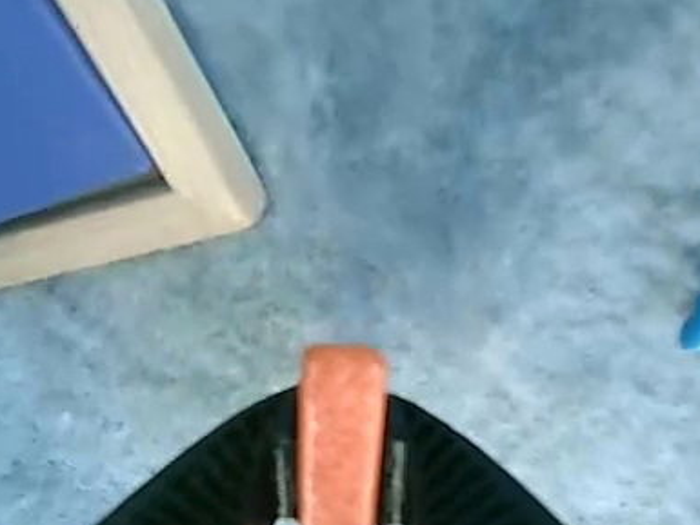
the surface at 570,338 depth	13.8 cm
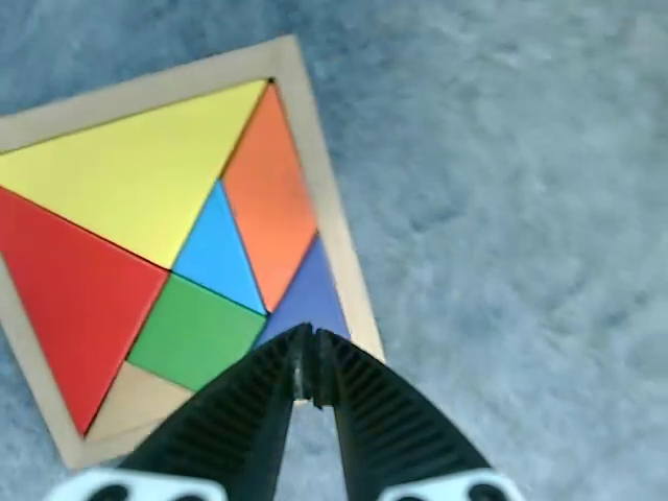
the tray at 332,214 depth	15.7 cm
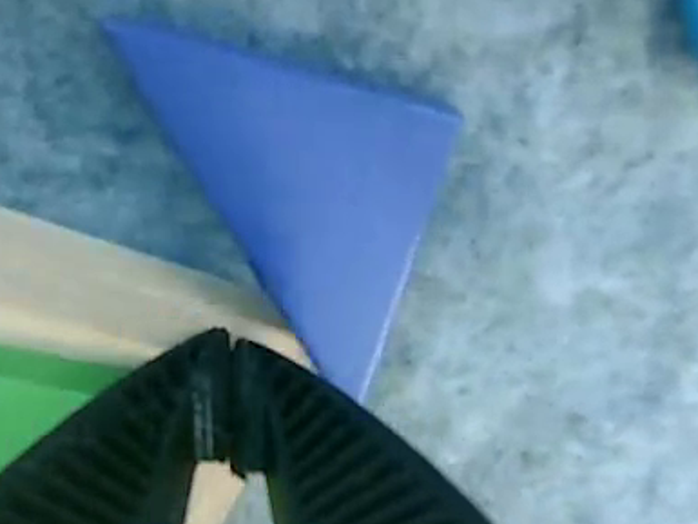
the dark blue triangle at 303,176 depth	10.7 cm
